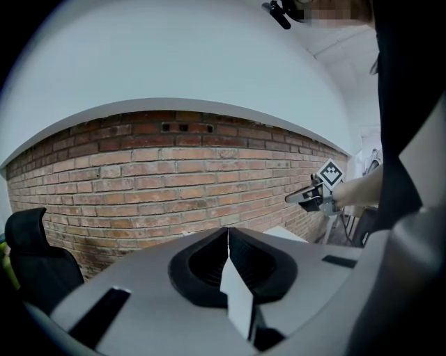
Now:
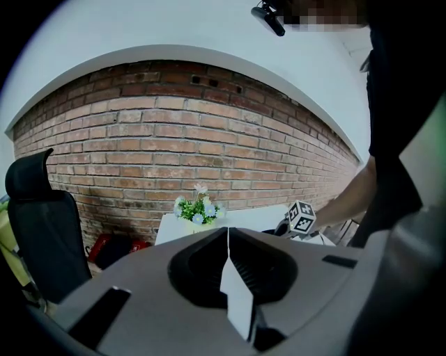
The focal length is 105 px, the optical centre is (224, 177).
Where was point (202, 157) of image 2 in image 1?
[185, 202]
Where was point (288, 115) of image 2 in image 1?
[264, 139]
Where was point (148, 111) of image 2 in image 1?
[126, 166]
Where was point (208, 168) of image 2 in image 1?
[192, 211]
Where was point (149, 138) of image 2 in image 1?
[131, 191]
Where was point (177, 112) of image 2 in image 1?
[153, 163]
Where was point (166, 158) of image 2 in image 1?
[151, 208]
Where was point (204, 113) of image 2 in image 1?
[179, 160]
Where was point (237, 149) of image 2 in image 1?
[219, 187]
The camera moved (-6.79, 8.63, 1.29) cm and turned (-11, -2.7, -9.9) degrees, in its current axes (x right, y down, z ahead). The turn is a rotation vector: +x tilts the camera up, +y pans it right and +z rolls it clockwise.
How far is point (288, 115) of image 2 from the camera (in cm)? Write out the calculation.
Match in image 1: (264, 139)
Lens distortion: too large to triangulate
Depth by eye ~ 51.5 cm
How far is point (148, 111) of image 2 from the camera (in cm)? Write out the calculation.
Match in image 1: (126, 166)
Lens distortion: too large to triangulate
Depth by eye ~ 33.5 cm
